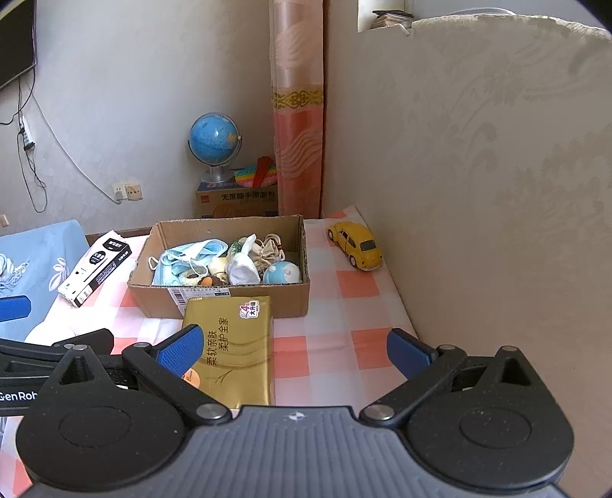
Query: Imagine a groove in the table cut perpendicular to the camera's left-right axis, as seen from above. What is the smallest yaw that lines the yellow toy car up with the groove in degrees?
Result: 30°
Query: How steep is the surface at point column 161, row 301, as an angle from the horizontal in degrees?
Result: 87°
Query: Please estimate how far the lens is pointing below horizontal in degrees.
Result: 37°
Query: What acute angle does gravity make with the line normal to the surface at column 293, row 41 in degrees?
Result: 90°
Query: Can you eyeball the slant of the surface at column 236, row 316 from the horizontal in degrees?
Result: 2°
